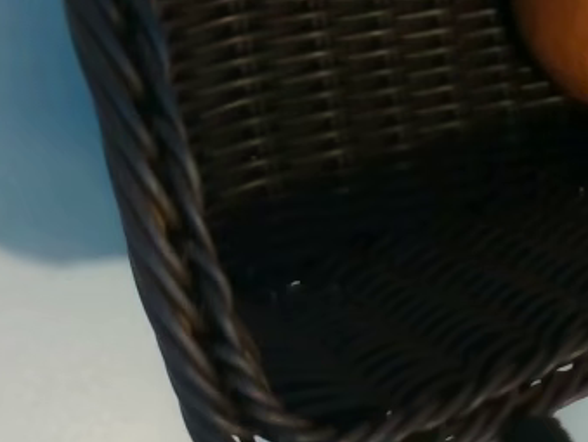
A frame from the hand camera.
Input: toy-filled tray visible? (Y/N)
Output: N
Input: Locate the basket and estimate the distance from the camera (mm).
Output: column 143, row 111, 99 millimeters
